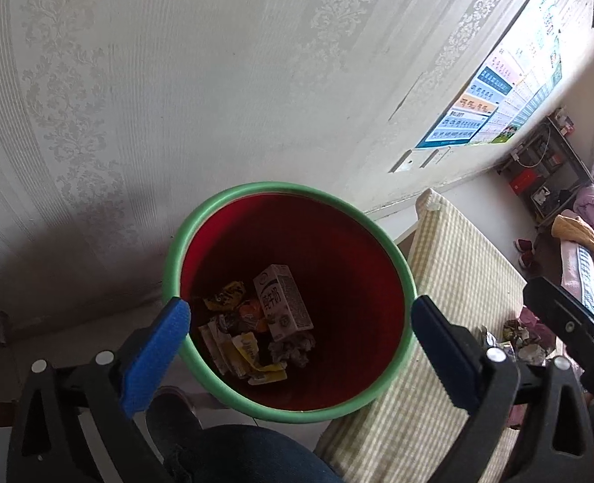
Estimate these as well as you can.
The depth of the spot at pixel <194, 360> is 17.5 centimetres.
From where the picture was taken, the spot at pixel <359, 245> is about 32.4 centimetres away.
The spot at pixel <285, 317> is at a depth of 38.1 centimetres.
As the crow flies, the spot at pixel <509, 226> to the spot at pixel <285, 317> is 184.2 centimetres.
